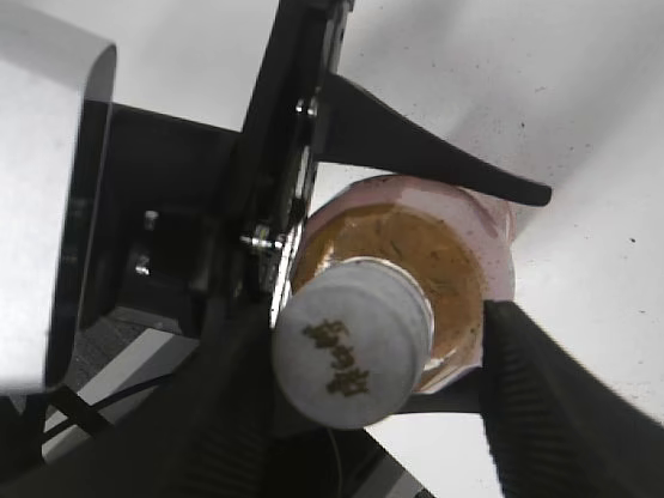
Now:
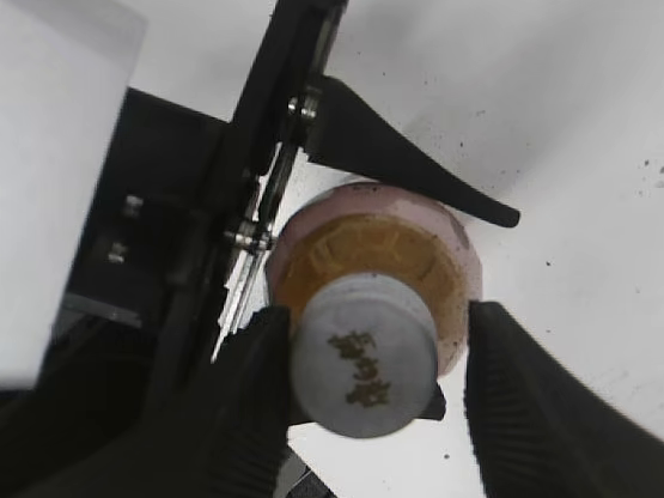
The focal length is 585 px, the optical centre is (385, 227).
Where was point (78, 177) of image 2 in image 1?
[49, 196]
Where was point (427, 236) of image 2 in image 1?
[432, 222]
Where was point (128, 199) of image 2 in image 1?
[147, 213]
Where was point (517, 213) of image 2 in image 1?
[548, 190]
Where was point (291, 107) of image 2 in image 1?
[298, 109]
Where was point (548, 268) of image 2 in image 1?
[632, 247]
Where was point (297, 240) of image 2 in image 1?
[309, 238]
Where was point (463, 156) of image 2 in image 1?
[525, 137]
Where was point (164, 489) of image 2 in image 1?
on the gripper
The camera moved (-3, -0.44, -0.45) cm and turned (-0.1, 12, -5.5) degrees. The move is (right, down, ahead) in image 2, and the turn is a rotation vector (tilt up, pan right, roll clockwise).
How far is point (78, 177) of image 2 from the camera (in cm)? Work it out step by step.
Match in image 1: (49, 196)
Lens distortion: small
Corrected for the turn = (49, 196) rotated by (0.1, -12, 5.5) degrees = (-134, 146)
Parallax in x = -134 - 78 = -212 px
Pixels from centre = -134 - 385 = -519 px
Depth = (focal length * move right - pixels from centre * move ahead) / parallax = (585 * (-3) - (-519) * (-0.45)) / (-212) = (-1755 - 233.55) / (-212) = -1988.55 / (-212) = 9.4 cm
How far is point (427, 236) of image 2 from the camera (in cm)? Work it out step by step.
Match in image 1: (432, 222)
Lens distortion: small
Corrected for the turn = (432, 222) rotated by (0.1, -12, 5.5) degrees = (309, 220)
Parallax in x = 309 - 427 = -118 px
Pixels from centre = 309 - 385 = -76 px
Depth = (focal length * move right - pixels from centre * move ahead) / parallax = (585 * (-3) - (-76) * (-0.45)) / (-118) = (-1755 - 34.2) / (-118) = -1789.2 / (-118) = 15.2 cm
